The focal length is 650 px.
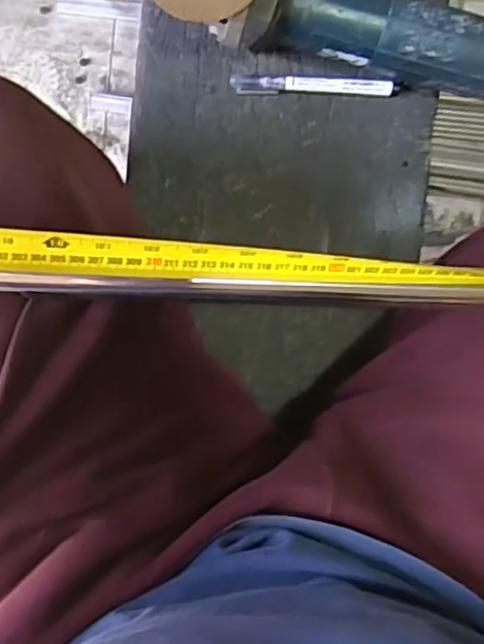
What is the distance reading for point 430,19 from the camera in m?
0.480

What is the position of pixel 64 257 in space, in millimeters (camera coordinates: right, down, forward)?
(-94, -34, 335)

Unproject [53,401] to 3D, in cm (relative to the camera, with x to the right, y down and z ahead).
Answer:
(-10.2, 4.3, 34.3)

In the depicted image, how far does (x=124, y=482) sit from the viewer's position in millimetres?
363

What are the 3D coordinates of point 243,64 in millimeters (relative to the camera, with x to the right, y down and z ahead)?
(0, -211, 536)

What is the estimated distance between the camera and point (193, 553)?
14.41 inches

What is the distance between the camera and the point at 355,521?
391 millimetres

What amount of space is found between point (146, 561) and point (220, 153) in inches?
13.15

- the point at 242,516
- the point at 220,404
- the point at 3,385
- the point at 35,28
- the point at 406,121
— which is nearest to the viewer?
the point at 3,385

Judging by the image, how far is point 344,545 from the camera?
1.224 feet

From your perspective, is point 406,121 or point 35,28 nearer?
point 406,121

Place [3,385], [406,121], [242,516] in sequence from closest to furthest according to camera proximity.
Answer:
[3,385], [242,516], [406,121]

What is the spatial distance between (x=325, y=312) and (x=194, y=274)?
225mm

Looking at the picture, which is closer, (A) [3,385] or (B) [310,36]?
(A) [3,385]

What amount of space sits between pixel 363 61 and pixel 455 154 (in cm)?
46.2

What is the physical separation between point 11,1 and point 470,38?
0.689 m

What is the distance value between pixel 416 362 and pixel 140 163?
0.894ft

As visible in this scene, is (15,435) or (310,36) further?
(310,36)

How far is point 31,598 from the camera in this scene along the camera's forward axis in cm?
33.1

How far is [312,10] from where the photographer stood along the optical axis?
0.475 metres

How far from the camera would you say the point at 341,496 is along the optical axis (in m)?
0.399

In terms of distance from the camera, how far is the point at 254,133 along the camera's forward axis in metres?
0.543

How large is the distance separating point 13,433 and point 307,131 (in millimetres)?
349
